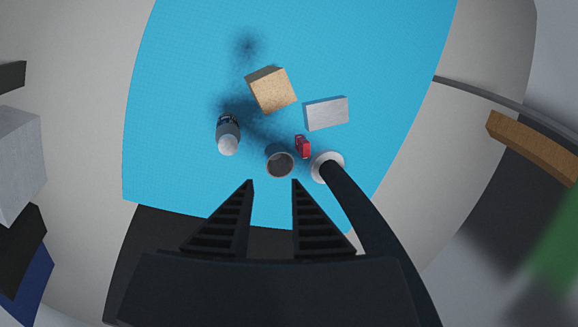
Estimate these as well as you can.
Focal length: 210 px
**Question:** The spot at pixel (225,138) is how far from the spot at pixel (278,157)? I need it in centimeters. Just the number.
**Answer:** 18

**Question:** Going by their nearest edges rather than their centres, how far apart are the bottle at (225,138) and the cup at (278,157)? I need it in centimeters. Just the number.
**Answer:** 7

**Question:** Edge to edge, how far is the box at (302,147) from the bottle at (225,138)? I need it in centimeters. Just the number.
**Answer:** 13

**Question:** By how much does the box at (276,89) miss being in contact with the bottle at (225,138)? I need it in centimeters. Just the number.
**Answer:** 5

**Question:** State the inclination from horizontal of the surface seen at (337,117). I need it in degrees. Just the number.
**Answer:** 0

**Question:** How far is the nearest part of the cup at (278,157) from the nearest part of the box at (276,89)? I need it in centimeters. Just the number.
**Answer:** 9

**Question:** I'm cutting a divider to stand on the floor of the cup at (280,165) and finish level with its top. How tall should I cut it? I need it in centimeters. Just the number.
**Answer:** 6

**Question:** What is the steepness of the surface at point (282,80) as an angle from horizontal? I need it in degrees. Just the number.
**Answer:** 0

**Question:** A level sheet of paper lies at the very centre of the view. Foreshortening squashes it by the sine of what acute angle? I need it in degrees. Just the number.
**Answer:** 57

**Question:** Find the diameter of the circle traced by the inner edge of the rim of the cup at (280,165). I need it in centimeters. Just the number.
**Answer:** 5

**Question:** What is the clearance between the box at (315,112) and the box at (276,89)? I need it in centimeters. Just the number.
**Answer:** 6

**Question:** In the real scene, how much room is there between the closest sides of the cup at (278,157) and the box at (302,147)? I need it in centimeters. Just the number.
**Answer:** 2

